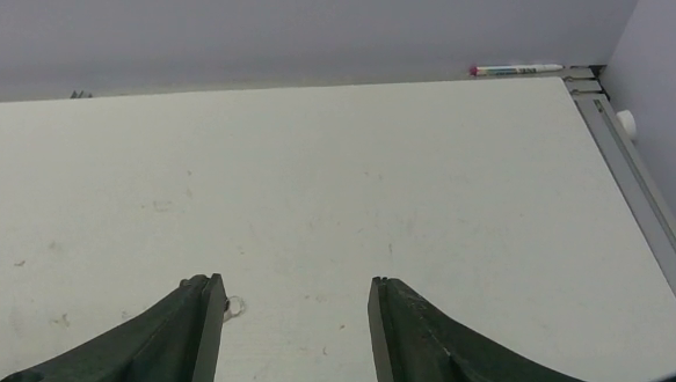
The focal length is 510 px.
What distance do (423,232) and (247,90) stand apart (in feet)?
1.077

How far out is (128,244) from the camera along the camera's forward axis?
20.52 inches

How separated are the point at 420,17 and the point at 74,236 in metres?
0.508

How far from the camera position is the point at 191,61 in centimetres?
71.6

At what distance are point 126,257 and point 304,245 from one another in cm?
18.7

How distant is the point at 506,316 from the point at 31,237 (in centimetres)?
49.9

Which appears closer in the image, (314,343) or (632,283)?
(314,343)

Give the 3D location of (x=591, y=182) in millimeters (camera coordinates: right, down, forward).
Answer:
(281, -9, 577)

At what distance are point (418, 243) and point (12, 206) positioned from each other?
46.5 centimetres

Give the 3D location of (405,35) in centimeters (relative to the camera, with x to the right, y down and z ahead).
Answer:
(9.0, -21.1, 70.4)

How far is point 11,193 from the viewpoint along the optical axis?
1.881 ft

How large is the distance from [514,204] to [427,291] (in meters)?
0.150

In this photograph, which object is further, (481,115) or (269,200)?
(481,115)

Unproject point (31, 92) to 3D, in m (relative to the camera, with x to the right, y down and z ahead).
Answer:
(-0.457, -0.149, 0.727)

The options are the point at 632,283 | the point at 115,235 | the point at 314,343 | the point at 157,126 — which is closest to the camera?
the point at 314,343

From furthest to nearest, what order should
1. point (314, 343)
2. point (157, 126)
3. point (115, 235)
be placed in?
point (157, 126) → point (115, 235) → point (314, 343)

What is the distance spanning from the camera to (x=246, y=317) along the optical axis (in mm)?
464

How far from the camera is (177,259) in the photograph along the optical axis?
50.9 cm

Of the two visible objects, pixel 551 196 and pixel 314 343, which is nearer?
pixel 314 343

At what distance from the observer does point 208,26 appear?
676 mm

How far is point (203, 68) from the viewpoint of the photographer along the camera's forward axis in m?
0.726

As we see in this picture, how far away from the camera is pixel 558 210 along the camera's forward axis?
55.0 cm

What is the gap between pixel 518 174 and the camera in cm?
58.6
